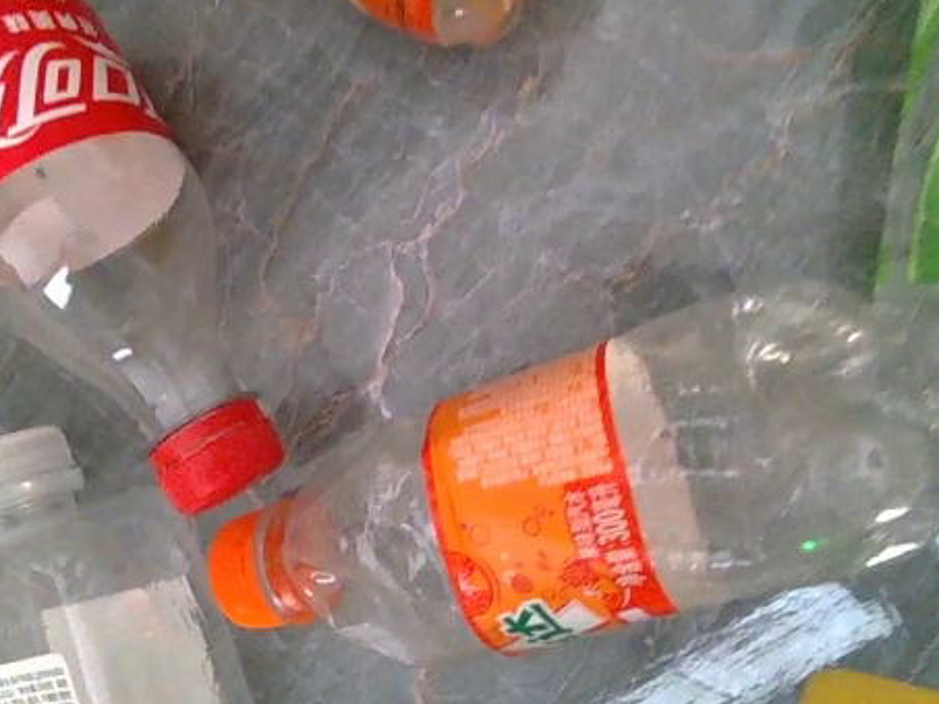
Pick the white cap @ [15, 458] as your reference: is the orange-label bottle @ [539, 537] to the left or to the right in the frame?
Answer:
Right
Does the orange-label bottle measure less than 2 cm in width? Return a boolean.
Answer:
False
